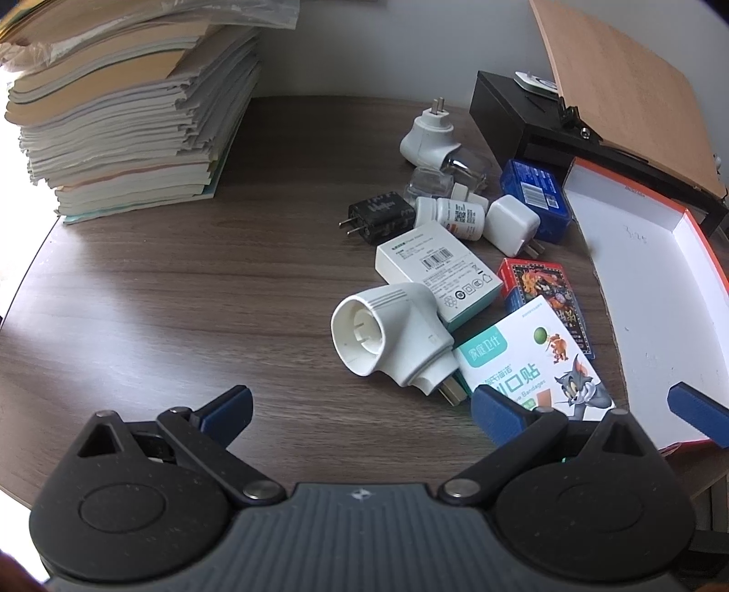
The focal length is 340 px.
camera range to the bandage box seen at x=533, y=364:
7 in
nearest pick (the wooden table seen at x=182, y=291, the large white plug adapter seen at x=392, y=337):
the large white plug adapter
